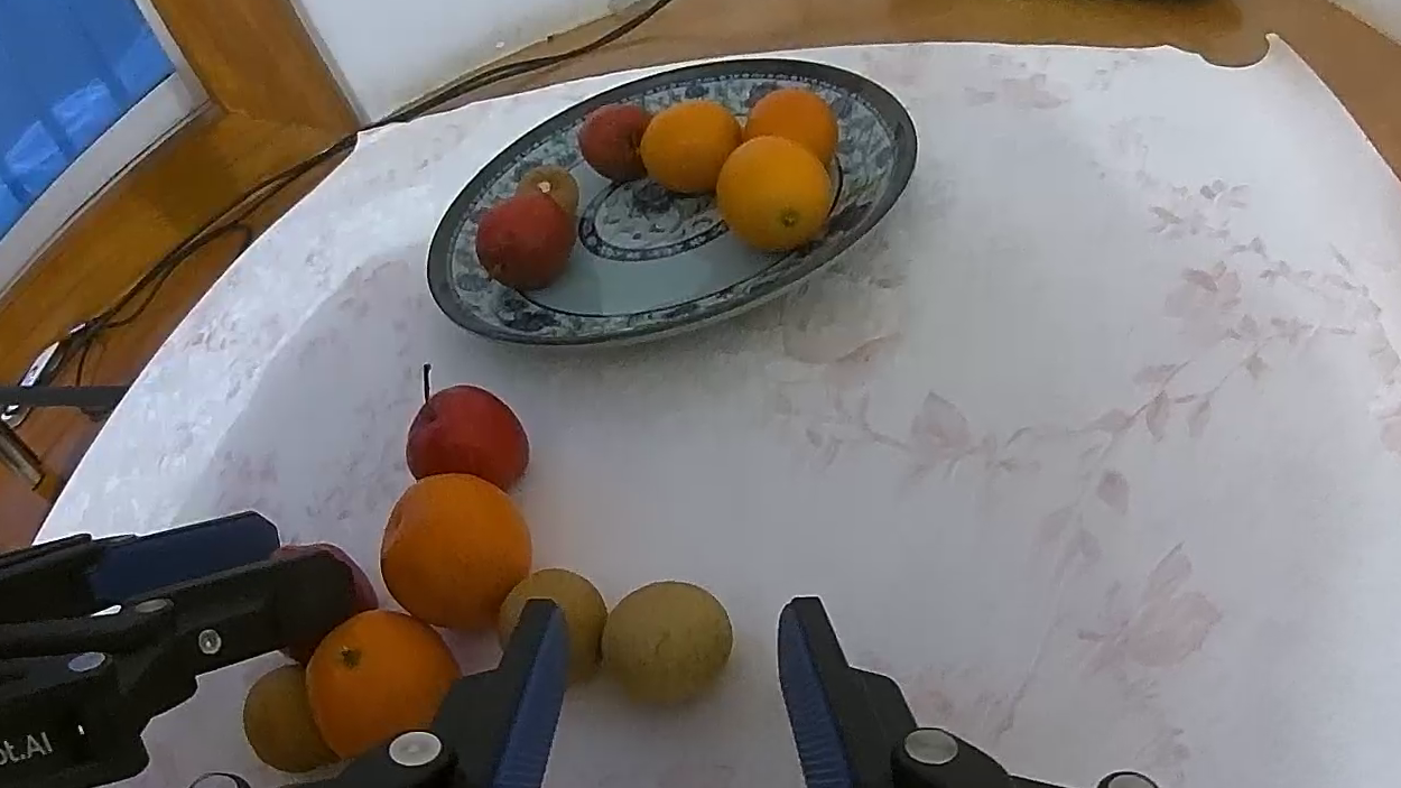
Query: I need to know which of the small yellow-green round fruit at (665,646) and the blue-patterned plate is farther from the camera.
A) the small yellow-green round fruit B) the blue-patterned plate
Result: B) the blue-patterned plate
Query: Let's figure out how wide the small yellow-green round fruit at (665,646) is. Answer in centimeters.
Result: 2.5 centimetres.
